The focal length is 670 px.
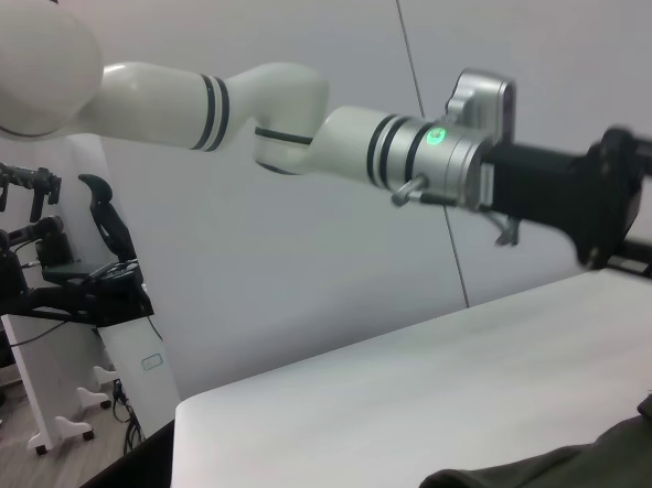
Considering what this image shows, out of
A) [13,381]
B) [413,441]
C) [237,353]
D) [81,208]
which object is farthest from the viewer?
[13,381]

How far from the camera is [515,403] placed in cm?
58.4

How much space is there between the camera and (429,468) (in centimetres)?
51.3

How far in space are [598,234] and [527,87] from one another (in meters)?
0.519

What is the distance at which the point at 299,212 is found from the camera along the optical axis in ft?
2.870

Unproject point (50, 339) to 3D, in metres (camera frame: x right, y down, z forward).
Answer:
(-1.698, 0.591, 4.150)

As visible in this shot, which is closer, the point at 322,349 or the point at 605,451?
the point at 605,451

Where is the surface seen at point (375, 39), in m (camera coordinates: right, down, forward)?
(0.064, -0.264, 0.859)

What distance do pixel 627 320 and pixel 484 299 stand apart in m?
0.246

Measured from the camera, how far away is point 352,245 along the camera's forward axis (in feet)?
2.931

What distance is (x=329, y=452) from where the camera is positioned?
582 millimetres

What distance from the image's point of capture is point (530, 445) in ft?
1.665

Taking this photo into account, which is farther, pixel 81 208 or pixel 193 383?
pixel 81 208

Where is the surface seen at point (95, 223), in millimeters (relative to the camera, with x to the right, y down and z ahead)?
(-1543, -141, 4490)

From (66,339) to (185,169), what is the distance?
12.805 feet

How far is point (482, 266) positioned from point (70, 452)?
328.8cm

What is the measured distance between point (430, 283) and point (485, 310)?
0.271ft

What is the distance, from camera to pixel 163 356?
6.029ft

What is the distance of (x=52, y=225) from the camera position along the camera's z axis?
2.210 m

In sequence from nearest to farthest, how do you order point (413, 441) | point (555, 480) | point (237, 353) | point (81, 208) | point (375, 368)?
point (555, 480) < point (413, 441) < point (375, 368) < point (237, 353) < point (81, 208)

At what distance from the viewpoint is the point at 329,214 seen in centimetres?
88.3

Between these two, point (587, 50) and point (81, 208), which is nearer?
point (587, 50)

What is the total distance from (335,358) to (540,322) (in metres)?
0.249
